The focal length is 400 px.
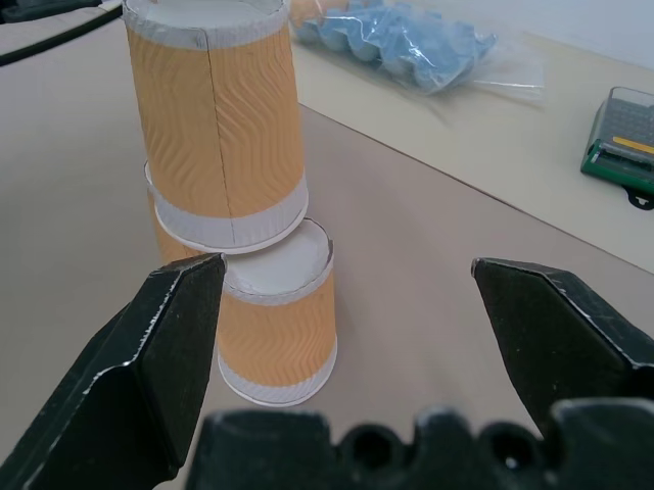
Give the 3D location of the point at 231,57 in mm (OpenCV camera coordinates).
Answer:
(-27, -54, 119)

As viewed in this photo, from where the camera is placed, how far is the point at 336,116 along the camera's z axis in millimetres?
408

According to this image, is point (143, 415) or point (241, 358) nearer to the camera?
point (143, 415)

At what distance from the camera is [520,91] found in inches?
18.27

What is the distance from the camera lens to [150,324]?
63 mm

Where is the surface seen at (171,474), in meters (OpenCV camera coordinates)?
(-0.026, 0.039, 0.067)

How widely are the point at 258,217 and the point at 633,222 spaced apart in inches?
12.80

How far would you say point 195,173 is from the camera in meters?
0.140

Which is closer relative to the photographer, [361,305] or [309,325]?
[309,325]

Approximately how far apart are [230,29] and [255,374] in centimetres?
14.7

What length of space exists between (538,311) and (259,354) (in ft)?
0.434

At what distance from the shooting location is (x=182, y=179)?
0.143 meters

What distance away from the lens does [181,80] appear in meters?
0.122

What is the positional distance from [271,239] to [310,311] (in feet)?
0.119

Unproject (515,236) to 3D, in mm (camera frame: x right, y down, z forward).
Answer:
(145, -5, 305)

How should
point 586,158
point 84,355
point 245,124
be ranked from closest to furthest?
point 84,355 → point 245,124 → point 586,158

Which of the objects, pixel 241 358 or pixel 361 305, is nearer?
pixel 241 358

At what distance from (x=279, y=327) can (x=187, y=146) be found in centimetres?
8.1

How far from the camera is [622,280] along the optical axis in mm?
281

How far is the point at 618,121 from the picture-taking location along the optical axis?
385 mm

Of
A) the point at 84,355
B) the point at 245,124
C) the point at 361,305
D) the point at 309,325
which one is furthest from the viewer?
the point at 361,305

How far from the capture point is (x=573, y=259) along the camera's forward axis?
0.957ft

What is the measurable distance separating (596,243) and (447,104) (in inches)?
8.33
